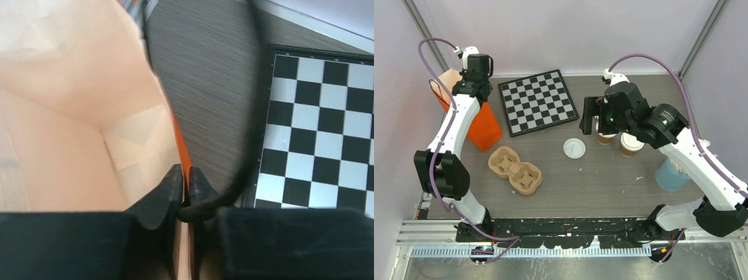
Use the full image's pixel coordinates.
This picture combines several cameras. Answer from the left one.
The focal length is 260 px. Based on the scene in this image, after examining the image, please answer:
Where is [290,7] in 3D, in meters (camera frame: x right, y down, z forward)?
(0.168, -0.215, 0.416)

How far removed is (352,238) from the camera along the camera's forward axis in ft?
0.105

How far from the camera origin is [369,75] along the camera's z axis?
0.366 meters

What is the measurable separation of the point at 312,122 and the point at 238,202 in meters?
0.155

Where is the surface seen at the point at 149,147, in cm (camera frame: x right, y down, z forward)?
(-5.6, 1.1, 39.5)

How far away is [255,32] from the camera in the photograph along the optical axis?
414 mm

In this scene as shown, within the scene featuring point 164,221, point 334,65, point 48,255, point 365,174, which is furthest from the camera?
point 334,65

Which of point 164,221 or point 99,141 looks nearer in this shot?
point 164,221

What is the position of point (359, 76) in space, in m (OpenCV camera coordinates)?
(0.248, -0.093, 0.368)

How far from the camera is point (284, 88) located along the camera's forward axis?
377 millimetres

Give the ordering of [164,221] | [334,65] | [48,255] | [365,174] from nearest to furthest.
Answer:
[48,255]
[164,221]
[365,174]
[334,65]

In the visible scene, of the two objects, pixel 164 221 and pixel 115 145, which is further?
pixel 115 145

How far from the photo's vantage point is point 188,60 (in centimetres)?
41.9

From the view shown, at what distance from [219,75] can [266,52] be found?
78mm

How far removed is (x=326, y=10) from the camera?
0.395m

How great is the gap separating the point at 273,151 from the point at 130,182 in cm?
21.3

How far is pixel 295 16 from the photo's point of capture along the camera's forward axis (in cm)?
41.3

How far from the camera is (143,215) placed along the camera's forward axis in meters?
0.079

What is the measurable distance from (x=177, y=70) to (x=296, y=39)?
0.193 metres

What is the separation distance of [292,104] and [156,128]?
0.202 m

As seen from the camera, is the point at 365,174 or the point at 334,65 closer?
the point at 365,174

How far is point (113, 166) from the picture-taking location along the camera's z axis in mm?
390

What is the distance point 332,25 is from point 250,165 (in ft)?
0.861
